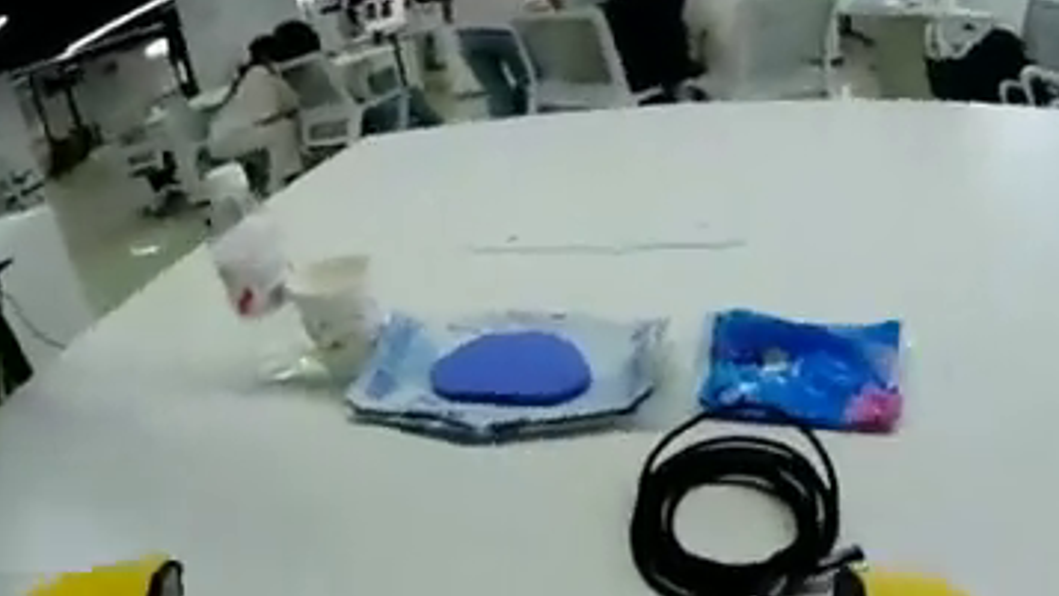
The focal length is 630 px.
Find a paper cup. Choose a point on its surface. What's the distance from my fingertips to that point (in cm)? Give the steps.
Where the fingertips would meet: pixel (553, 553), depth ≈ 12.8 cm
Paper cup: pixel (330, 295), depth ≈ 42.9 cm
Forward = object depth - fingertip depth = 42.9 - 12.8 = 30.1 cm
Right of the fingertips ≈ -13.1 cm
Down from the fingertips ≈ -5.7 cm
Distance = sqrt(forward^2 + right^2 + down^2) = sqrt(30.1^2 + (-13.1)^2 + (-5.7)^2) = 33.3 cm
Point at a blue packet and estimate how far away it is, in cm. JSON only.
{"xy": [817, 375], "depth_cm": 35.7}
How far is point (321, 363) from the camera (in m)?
0.503
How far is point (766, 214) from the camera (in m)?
0.603
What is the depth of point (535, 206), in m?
0.733
